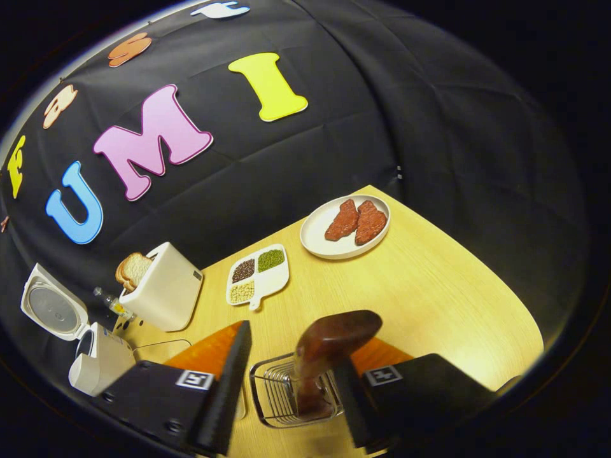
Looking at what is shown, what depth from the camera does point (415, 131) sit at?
21.46 inches

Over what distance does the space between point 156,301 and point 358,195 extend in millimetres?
539

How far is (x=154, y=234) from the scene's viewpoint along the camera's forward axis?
21.79 inches

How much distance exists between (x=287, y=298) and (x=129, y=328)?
0.676m

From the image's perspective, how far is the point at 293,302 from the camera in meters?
0.337

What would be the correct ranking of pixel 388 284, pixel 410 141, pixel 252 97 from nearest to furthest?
pixel 388 284, pixel 252 97, pixel 410 141

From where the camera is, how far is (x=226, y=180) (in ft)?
1.840

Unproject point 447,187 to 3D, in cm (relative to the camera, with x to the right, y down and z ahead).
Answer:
(51.0, -16.8, 57.9)

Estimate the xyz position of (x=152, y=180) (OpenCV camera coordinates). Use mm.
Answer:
(-465, -175, 480)

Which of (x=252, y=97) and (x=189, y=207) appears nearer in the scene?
(x=252, y=97)

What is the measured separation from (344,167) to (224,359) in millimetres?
685

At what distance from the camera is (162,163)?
1.542 feet

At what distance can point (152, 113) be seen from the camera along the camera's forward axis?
379 millimetres

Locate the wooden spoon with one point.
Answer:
(330, 346)

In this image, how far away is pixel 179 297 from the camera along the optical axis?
1.279ft

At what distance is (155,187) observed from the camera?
493 mm

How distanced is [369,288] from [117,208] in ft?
2.551

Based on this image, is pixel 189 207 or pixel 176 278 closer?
pixel 176 278

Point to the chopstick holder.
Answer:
(282, 398)
